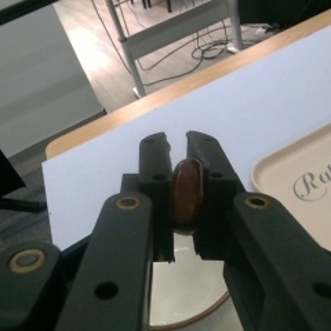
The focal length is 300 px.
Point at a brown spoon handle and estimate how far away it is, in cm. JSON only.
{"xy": [185, 193], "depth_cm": 8.7}
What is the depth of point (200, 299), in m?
0.198
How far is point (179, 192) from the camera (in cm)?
8.7
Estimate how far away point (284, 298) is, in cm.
5.3
